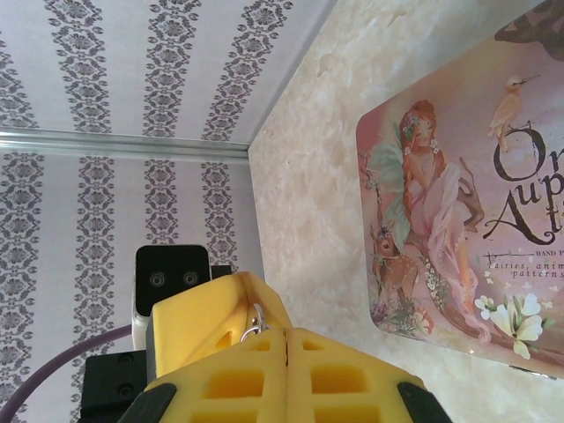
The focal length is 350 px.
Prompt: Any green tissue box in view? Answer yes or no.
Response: no

